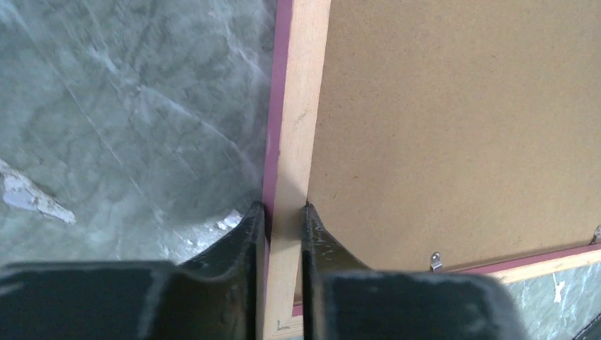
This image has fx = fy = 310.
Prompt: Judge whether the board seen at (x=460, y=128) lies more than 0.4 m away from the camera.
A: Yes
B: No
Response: B: No

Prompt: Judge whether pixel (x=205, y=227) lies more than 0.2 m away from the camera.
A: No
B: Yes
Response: A: No

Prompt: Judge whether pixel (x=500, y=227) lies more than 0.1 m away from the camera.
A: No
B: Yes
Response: B: Yes

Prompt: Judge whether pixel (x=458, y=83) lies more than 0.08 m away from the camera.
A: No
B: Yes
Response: B: Yes

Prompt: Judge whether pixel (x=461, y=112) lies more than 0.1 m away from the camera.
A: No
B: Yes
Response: B: Yes

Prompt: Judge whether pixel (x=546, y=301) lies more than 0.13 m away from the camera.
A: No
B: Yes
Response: B: Yes

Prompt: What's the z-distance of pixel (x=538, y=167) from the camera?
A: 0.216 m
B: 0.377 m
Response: A: 0.216 m

